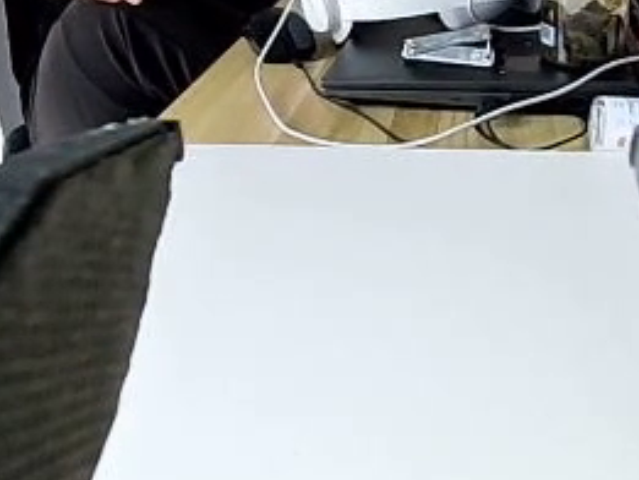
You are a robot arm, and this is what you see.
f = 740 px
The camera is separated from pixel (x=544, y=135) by 532 mm.
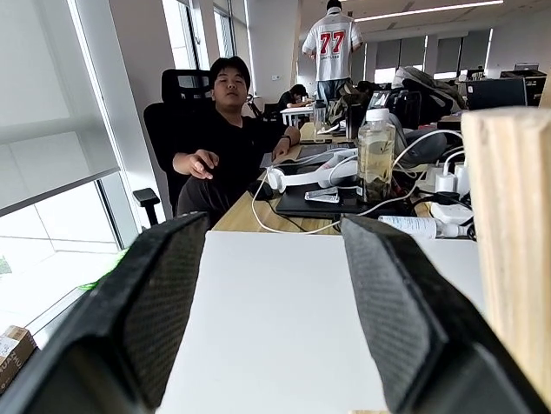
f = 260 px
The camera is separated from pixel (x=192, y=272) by 84 mm.
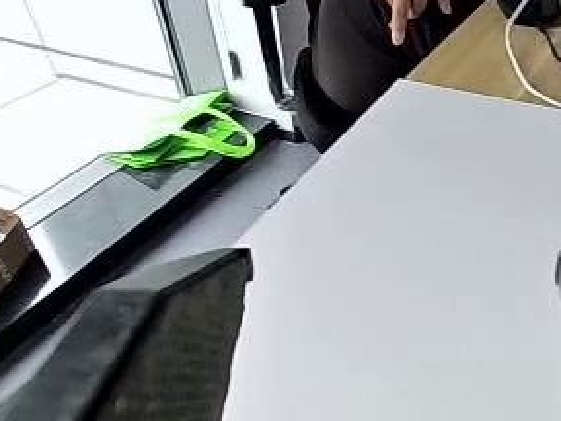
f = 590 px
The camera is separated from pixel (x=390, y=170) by 448 mm.
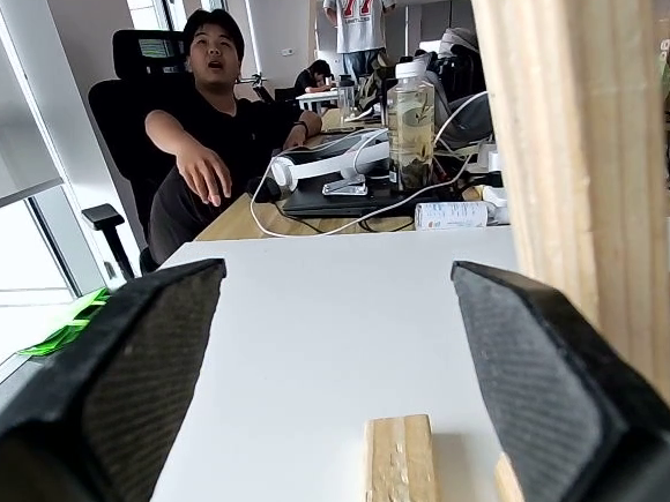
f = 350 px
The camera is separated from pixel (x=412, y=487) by 161 mm.
